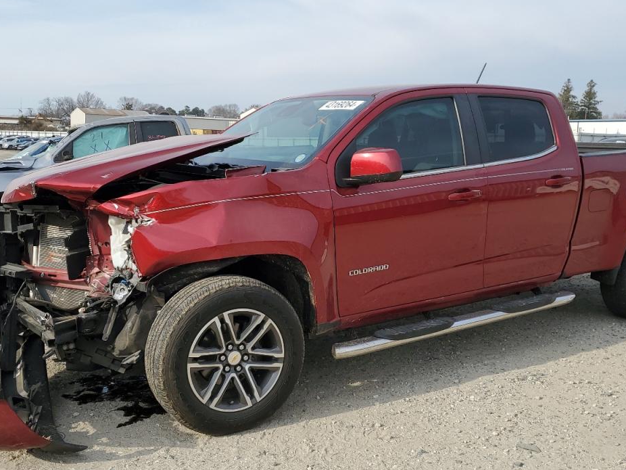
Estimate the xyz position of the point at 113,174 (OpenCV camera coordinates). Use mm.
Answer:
(-1061, -319, 3585)

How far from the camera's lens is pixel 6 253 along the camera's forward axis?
4.24 m

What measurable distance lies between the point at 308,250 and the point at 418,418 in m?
1.19

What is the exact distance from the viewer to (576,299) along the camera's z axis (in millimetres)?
6546

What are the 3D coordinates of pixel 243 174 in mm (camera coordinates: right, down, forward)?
(-398, -346, 3837)

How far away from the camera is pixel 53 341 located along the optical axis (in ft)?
11.7

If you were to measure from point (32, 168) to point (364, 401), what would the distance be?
7.09m

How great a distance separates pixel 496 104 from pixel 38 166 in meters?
6.70

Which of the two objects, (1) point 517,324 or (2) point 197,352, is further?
(1) point 517,324

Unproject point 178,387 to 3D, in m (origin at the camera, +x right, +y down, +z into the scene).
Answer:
(-0.70, 0.80, 3.48)

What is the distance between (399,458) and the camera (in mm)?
3451

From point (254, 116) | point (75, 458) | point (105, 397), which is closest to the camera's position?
point (75, 458)

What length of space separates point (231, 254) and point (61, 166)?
133cm

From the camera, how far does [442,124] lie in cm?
460

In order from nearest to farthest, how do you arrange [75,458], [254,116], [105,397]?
[75,458] < [105,397] < [254,116]

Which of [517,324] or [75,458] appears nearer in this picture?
[75,458]

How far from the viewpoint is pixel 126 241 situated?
3.61 meters

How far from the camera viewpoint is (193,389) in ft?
11.6

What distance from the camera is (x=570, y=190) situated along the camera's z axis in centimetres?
501

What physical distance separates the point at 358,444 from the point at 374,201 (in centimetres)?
143

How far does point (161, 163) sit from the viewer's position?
12.0ft

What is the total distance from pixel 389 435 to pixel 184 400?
3.76ft

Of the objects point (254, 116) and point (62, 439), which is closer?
point (62, 439)
